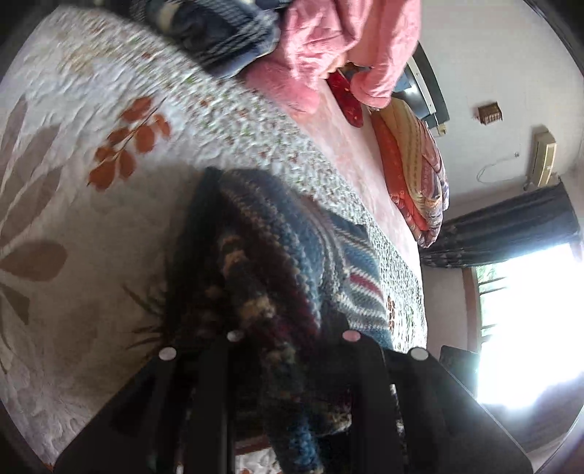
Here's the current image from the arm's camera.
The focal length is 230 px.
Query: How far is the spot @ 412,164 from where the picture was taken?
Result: approximately 0.758 m
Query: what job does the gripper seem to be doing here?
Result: it seems to be handling clothes or fabric on a bed.
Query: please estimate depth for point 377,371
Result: approximately 0.062 m
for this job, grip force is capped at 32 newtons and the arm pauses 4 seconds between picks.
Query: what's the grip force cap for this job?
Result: the grip force is capped at 32 newtons.
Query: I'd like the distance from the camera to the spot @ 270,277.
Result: approximately 0.103 m
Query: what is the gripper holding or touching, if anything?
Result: it seems to be holding or touching a bunched-up piece of dark, multicolored fabric.
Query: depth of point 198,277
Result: approximately 0.163 m
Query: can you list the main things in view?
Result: bunched dark fabric, striped cloth, pink fabric, patterned bedding, a curtain and a bright window
